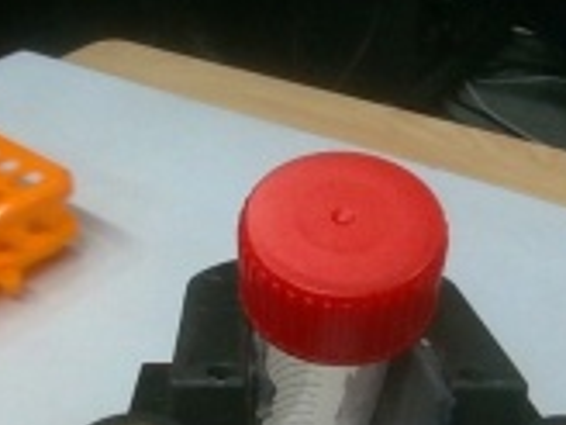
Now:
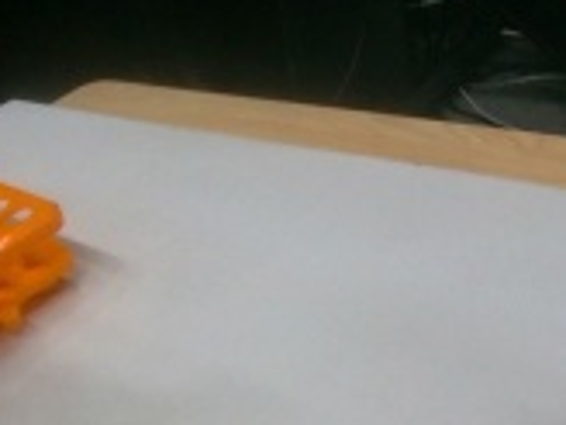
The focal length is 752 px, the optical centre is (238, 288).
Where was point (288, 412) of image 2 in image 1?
hidden
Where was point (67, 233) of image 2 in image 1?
[75, 200]
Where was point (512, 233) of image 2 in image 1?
[523, 250]
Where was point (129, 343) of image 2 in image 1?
[130, 322]
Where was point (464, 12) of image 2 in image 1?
[479, 4]
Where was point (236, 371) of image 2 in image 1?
hidden
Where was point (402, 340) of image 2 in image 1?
hidden
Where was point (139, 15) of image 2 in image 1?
out of view
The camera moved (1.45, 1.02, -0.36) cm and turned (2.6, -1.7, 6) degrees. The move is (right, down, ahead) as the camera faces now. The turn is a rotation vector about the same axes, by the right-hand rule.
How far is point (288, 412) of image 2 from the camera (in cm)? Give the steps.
Same point in image 1: hidden, so can't triangulate
Estimated depth ≈ 31.0 cm
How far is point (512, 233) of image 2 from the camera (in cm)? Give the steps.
Same point in image 1: (523, 250)
Lens distortion: small
Without the rotation = (523, 250) rotated by (-2.6, 1.7, -6) degrees = (544, 253)
Parallax in x = 544 - 512 = 32 px
Pixels from centre = 544 - 238 = 306 px
Depth = (focal length · move right - pixels from centre · move ahead) / parallax = (752 · 1.45 - 306 · (-0.36)) / 32 = (1090.4 - (-110.16)) / 32 = 1200.56 / 32 = 37.5 cm
